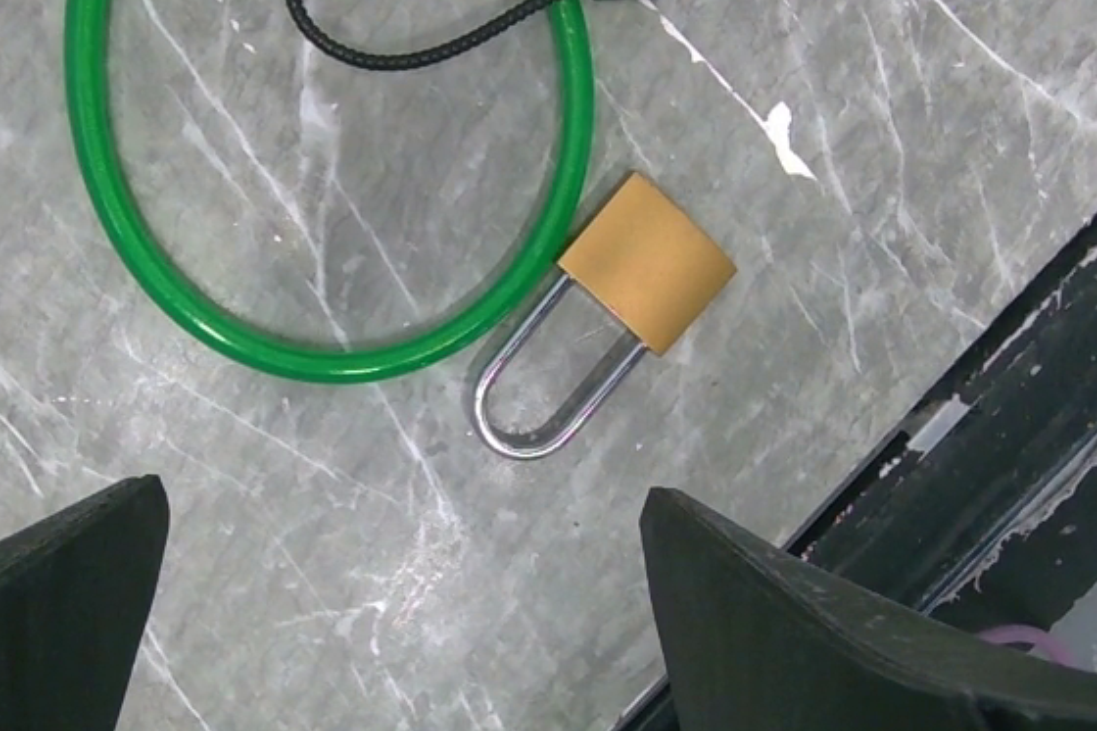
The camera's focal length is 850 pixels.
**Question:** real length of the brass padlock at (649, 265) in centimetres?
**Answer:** In real life, the brass padlock at (649, 265) is about 11.4 cm long.

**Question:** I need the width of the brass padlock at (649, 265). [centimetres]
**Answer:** The real-world width of the brass padlock at (649, 265) is close to 4.6 cm.

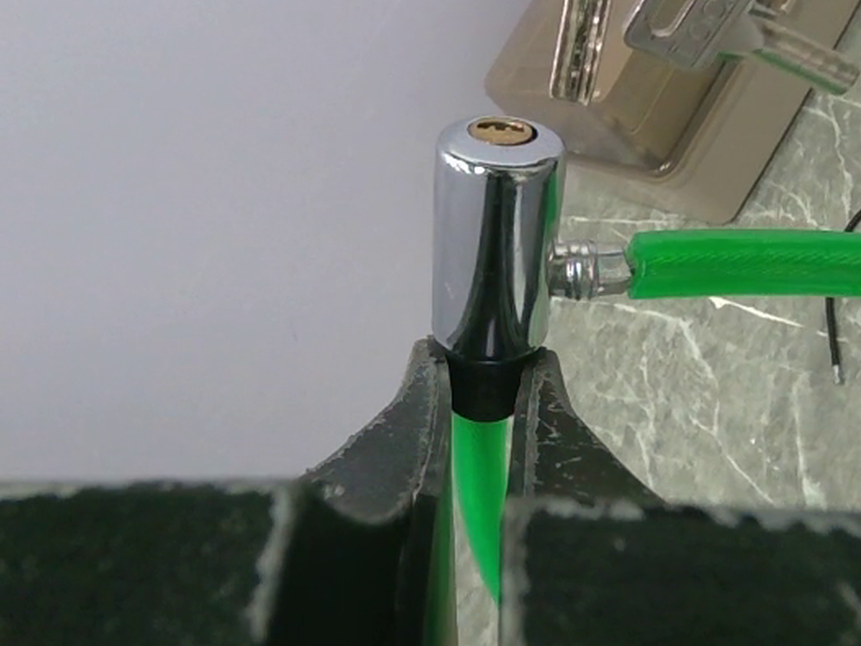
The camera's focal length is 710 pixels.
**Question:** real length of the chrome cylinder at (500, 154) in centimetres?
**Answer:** In real life, the chrome cylinder at (500, 154) is about 4.3 cm long.

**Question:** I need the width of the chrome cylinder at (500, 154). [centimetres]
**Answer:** The real-world width of the chrome cylinder at (500, 154) is close to 2.0 cm.

